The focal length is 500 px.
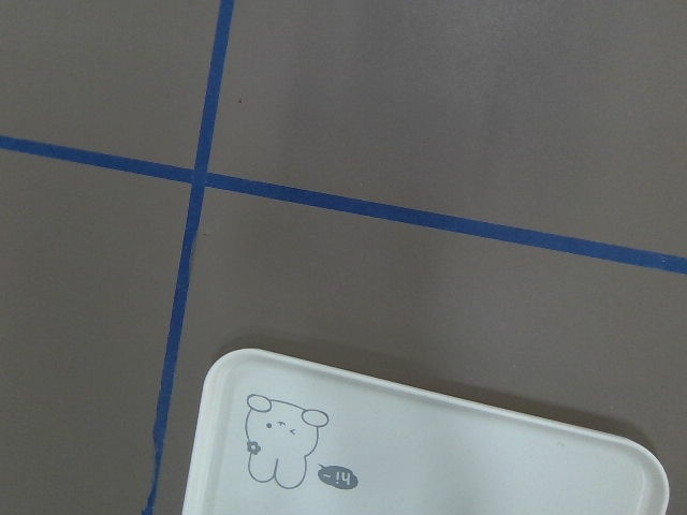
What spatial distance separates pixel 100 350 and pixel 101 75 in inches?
7.98

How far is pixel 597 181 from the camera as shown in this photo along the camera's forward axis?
12.27 inches

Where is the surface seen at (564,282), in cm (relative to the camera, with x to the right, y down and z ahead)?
(14.2, 1.7, 32.0)

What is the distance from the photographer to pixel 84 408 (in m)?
0.380

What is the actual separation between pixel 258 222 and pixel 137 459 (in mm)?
205

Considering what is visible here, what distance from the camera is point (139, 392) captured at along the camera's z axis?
37.1cm

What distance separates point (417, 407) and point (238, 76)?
25.8 centimetres

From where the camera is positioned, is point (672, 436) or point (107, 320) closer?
point (672, 436)

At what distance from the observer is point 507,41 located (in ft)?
1.028

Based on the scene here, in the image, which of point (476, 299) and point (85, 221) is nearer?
point (476, 299)

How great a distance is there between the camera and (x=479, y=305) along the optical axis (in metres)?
0.329

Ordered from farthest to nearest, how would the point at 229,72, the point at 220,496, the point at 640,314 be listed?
the point at 220,496 > the point at 229,72 > the point at 640,314

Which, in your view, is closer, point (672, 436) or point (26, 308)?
point (672, 436)

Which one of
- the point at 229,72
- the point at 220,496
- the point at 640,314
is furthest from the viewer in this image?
the point at 220,496

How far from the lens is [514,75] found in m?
0.314

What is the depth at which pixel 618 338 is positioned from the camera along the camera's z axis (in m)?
0.317

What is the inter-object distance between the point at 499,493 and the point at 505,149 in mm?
229

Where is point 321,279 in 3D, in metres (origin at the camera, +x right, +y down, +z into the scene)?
(-0.015, 0.017, 0.344)

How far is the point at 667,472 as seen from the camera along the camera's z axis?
319mm

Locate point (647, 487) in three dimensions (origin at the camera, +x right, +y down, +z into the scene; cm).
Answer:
(19.6, 15.0, 31.8)

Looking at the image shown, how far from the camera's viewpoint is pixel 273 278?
34.9 centimetres

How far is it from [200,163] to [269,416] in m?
0.187

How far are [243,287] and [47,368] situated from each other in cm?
17.3
